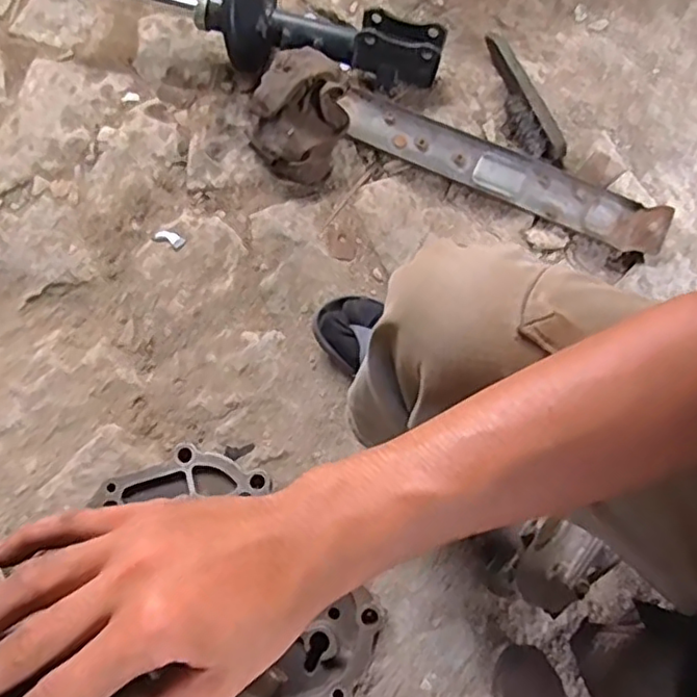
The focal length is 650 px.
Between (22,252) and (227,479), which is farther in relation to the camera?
(22,252)

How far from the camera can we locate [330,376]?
86.2cm

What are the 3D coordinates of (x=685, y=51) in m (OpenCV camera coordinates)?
(0.532, -0.471, 1.058)

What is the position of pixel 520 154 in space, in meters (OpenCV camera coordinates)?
(0.246, -0.279, 0.949)

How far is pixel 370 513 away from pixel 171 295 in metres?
0.692

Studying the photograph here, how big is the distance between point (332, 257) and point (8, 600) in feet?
2.383

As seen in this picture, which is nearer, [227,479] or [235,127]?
[227,479]

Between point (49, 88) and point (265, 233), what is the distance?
44.7cm

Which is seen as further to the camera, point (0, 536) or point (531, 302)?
point (0, 536)

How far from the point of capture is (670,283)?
893mm

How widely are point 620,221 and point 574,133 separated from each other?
16.4 cm

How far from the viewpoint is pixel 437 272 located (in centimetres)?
37.0

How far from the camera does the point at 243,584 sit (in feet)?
0.823

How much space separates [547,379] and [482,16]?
38.73 inches

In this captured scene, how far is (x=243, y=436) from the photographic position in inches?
32.42

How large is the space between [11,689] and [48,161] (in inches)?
35.94

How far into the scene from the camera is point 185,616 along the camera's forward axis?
0.231 metres

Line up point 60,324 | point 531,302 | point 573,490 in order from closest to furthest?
point 573,490
point 531,302
point 60,324

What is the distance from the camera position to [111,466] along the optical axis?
2.714 feet

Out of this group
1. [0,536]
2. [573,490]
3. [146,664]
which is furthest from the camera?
[0,536]

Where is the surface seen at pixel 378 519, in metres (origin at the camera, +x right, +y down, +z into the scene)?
(0.012, 0.072, 0.275)

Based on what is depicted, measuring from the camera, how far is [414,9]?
1085mm

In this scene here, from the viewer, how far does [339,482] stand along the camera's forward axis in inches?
11.25
